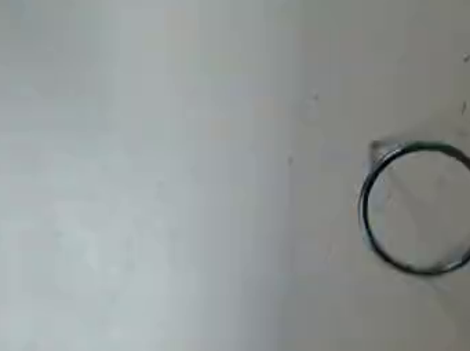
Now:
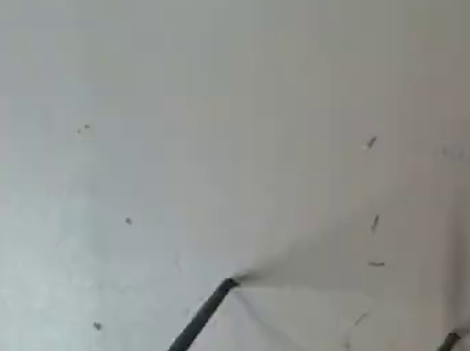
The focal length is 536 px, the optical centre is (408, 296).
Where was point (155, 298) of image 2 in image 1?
[330, 146]
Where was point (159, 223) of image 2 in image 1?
[338, 101]
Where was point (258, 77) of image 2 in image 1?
[406, 18]
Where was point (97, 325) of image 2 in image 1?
[293, 162]
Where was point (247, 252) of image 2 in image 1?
[388, 121]
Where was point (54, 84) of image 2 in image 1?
[287, 15]
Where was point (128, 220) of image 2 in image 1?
[320, 98]
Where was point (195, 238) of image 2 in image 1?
[358, 111]
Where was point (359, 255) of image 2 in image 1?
[453, 127]
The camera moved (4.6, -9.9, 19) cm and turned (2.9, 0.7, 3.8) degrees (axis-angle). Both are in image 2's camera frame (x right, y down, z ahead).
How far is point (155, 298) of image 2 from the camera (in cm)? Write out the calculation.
Match in image 1: (330, 146)
Lens distortion: small
With the camera's turn undone = (330, 146) rotated by (-2.9, -0.7, -3.8) degrees = (316, 180)
Shift in x = 316 − 155 = 161 px
Pixels from centre = 316 − 408 = -92 px
Depth = (focal length × move right − pixels from centre × move ahead) ÷ shift = (536 × 4.6 − (-92) × 19) ÷ 161 = (2465.6 − (-1748)) ÷ 161 = 4213.6 ÷ 161 = 26.2 cm
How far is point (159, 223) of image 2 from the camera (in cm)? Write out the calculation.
Match in image 1: (338, 101)
Lens distortion: small
With the camera's turn undone = (338, 101) rotated by (-2.9, -0.7, -3.8) degrees = (321, 136)
Shift in x = 321 − 159 = 162 px
Pixels from centre = 321 − 408 = -87 px
Depth = (focal length × move right − pixels from centre × move ahead) ÷ shift = (536 × 4.6 − (-87) × 19) ÷ 162 = (2465.6 − (-1653)) ÷ 162 = 4118.6 ÷ 162 = 25.4 cm
